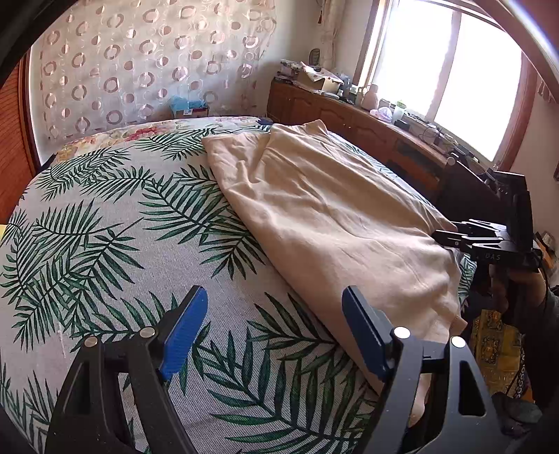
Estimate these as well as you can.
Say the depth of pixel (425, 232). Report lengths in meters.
0.244 m
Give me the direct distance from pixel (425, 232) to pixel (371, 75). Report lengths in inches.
72.7 in
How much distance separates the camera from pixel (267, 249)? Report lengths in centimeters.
16.8 cm
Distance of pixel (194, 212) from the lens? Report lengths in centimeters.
19.3 cm
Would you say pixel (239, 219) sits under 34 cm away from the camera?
yep
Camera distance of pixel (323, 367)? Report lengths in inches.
4.6 in
